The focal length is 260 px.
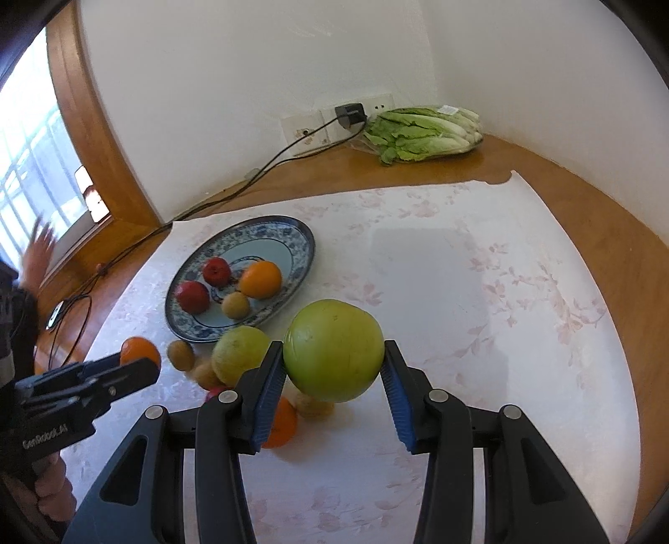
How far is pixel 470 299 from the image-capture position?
0.18 meters

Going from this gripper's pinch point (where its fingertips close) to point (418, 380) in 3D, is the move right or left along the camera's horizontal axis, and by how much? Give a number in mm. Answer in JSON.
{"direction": "right", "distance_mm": 30}

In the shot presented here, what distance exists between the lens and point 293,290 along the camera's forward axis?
0.21m

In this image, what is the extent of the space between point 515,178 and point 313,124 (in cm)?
40.5

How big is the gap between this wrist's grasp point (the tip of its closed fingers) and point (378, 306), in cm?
7.9

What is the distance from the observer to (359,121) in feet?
1.44

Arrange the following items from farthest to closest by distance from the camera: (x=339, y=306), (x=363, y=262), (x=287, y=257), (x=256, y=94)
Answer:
(x=256, y=94), (x=287, y=257), (x=363, y=262), (x=339, y=306)

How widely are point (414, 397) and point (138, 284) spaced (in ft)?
1.35

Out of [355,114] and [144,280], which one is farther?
[355,114]

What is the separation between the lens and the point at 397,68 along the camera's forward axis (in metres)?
0.44

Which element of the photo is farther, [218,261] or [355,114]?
[355,114]

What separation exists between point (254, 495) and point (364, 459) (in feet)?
0.25

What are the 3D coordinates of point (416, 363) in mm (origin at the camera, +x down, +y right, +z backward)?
(53, 55, -160)

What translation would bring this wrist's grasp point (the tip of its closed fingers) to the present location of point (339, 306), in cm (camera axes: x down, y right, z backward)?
(-2.7, 0.1, 2.2)

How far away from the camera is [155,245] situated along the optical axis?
419mm

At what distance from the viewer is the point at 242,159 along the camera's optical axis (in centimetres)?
47.7

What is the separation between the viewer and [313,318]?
105 mm

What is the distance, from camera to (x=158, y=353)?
0.475 feet

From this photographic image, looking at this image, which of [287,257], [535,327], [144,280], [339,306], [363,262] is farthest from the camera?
[144,280]

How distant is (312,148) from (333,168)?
13.0 cm

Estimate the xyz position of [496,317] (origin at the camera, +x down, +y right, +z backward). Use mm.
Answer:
(25, 118, -161)

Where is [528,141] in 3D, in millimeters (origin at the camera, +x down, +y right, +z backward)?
(-282, 388, -351)

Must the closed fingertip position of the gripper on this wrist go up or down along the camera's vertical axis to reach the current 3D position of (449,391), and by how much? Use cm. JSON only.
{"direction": "down", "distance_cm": 3.1}

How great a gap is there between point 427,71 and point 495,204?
1.602ft

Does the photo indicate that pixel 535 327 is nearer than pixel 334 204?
Yes

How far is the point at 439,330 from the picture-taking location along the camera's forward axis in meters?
0.17

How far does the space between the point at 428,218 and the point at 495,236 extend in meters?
0.07
